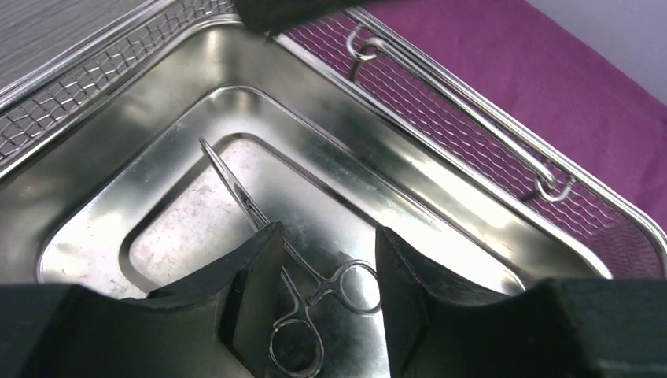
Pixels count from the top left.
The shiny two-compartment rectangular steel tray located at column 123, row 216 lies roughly 9.9 centimeters from the fingertips.
